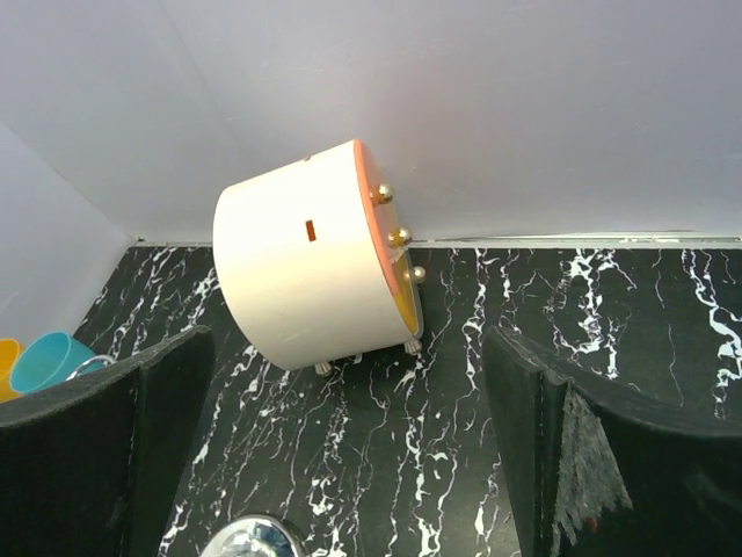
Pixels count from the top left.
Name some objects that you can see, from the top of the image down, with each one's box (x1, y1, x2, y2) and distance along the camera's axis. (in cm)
1. white orange toy drum: [213, 140, 424, 375], 44.1 cm
2. teal cup: [10, 332, 115, 395], 60.8 cm
3. yellow cup: [0, 339, 24, 404], 60.9 cm

